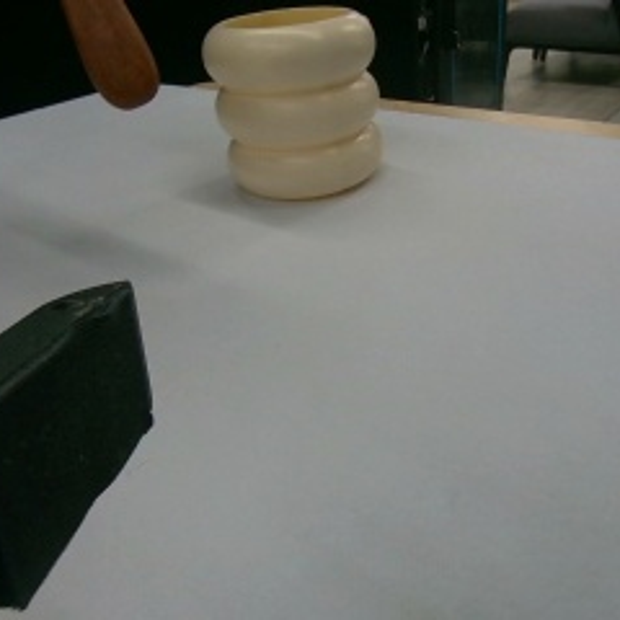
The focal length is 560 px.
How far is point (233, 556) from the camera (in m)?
0.155
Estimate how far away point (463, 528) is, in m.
0.157
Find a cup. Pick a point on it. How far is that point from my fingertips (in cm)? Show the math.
Where the fingertips would meet: at (428, 342), depth ≈ 11.2 cm
Cup: at (293, 104), depth ≈ 31.8 cm
Ahead = object depth − fingertip depth = 31.8 − 11.2 = 20.6 cm
Right of the fingertips ≈ -6.0 cm
Down from the fingertips ≈ -12.3 cm
Distance = √(ahead² + right² + down²) = √(20.6² + (-6.0)² + (-12.3)²) = 24.7 cm
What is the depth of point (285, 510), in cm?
16.6
